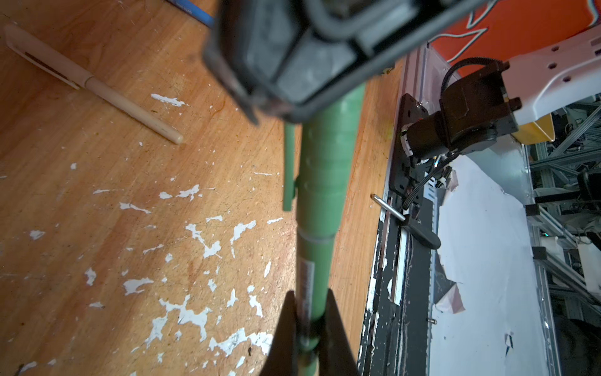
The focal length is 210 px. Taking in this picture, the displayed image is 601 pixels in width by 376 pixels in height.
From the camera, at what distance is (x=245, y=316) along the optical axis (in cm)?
20.0

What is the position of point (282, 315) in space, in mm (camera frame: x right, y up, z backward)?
(-9, -47, -78)

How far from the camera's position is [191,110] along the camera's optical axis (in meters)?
0.220

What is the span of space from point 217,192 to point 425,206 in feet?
1.097

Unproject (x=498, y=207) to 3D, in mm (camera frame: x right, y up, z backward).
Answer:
(448, -60, -490)

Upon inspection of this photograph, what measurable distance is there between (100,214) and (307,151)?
20.9 centimetres

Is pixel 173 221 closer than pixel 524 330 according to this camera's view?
Yes

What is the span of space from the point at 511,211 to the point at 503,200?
0.037 meters

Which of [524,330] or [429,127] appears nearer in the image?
[429,127]

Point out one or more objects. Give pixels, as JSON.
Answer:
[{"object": "green cap", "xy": [328, 156]}]

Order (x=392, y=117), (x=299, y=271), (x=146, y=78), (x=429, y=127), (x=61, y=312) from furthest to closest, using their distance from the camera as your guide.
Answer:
1. (x=392, y=117)
2. (x=429, y=127)
3. (x=146, y=78)
4. (x=61, y=312)
5. (x=299, y=271)

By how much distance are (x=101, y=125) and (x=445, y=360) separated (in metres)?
0.494

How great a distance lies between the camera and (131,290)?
0.551ft

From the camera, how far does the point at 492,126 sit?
0.246 m

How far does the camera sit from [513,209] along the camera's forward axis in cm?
52.6

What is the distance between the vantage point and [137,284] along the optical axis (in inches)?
6.70

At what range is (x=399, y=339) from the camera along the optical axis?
0.278 m

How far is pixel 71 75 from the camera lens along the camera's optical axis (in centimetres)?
17.5
